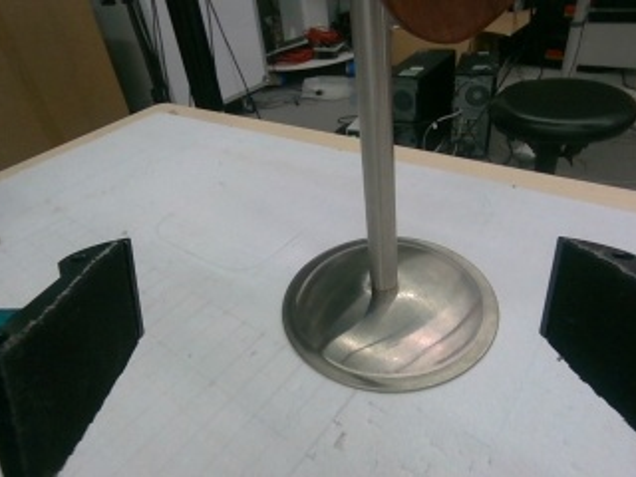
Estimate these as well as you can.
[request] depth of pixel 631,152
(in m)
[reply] 1.740 metres
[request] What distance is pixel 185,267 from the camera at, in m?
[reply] 0.371 metres
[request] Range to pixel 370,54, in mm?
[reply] 206 millimetres
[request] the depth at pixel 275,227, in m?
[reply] 0.404 metres
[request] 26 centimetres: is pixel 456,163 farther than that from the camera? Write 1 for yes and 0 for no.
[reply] 1
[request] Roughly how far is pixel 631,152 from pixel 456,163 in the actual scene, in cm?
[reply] 168.8 centimetres
